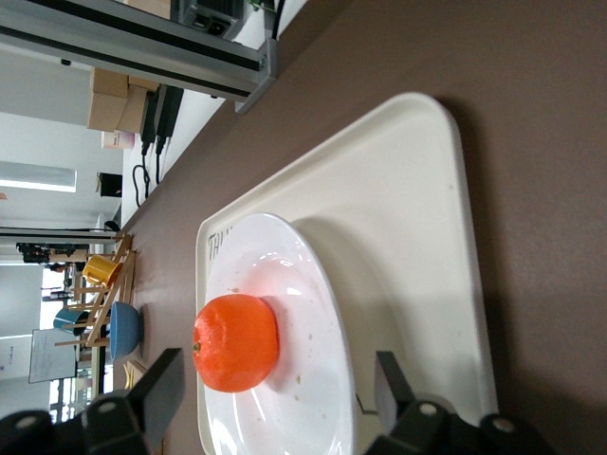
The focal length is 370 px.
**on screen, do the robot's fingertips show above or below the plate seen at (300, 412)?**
The robot's fingertips appear above the plate seen at (300, 412) in the picture.

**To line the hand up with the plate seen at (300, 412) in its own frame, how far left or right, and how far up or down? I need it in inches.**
To line the gripper up with the plate seen at (300, 412) in its own frame, it should move 0.3 inches to the right and 3.4 inches down.

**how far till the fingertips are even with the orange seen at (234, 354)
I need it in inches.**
Around 3.8 inches to go.

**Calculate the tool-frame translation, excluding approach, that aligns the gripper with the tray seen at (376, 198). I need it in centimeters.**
To center the tray seen at (376, 198) on the tool axis, the gripper moves 5.2 centimeters to the right and 7.1 centimeters up.

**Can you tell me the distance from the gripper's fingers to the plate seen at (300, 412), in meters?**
Approximately 0.130 meters.

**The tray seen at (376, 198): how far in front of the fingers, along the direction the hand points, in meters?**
That'd be 0.056 meters.

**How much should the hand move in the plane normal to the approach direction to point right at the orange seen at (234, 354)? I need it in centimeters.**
Shift 4.0 centimeters to the left and 4.2 centimeters down.

